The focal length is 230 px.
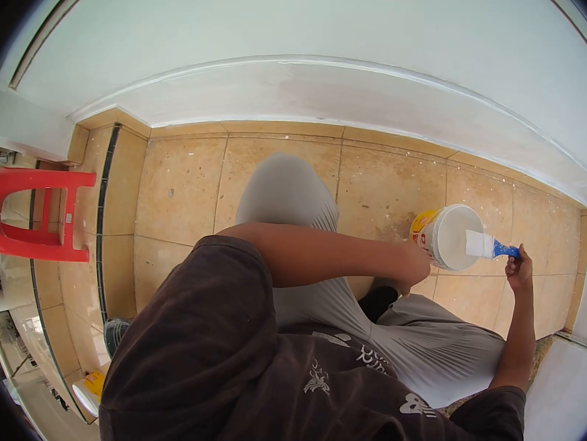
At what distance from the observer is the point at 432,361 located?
30.2 centimetres

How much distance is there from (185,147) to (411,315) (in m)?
0.93

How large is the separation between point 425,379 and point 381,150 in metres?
0.68

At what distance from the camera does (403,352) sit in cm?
32.3

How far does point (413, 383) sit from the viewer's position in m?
0.29

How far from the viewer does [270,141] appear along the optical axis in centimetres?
74.5

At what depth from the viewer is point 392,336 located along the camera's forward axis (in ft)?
1.19

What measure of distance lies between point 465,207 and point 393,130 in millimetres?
311

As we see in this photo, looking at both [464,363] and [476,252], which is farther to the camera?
[476,252]

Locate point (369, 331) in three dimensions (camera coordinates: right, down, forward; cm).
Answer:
(12.9, 19.1, 34.1)

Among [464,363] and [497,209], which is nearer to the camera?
[464,363]

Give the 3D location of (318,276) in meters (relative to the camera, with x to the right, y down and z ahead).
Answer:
(0.032, 0.073, 0.287)

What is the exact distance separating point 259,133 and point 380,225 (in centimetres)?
51.8

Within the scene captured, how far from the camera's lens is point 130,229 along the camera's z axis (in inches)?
30.57

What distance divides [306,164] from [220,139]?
545 mm

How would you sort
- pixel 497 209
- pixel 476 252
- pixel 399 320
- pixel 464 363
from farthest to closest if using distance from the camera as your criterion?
pixel 497 209
pixel 399 320
pixel 476 252
pixel 464 363

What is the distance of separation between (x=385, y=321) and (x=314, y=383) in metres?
0.40

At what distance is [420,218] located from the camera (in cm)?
62.9

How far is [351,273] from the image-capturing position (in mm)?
294

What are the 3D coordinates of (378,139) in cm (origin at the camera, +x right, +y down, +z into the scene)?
(28.9, -27.9, 70.2)

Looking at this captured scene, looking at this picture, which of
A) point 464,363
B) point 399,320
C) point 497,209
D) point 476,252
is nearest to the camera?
point 464,363

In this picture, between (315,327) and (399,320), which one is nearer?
(315,327)

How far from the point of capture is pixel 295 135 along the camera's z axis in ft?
2.41
